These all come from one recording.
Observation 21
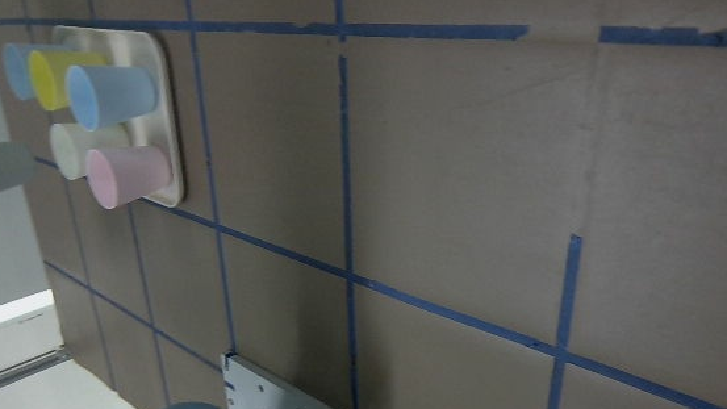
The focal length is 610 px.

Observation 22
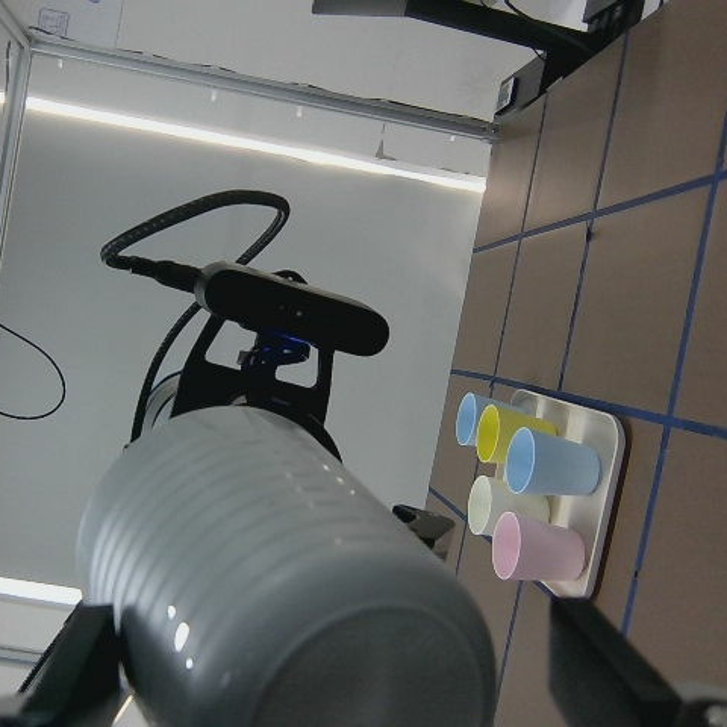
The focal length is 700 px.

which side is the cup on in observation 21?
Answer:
Left
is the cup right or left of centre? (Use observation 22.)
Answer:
Right
